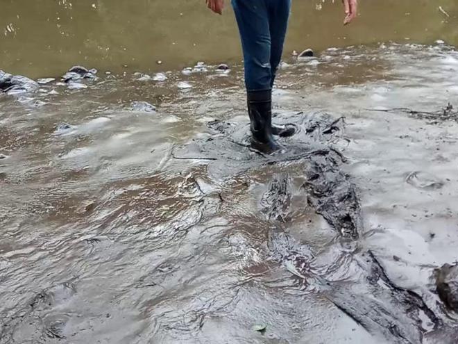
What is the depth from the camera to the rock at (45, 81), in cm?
498.4
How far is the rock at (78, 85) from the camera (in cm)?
475.4
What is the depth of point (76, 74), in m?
5.08
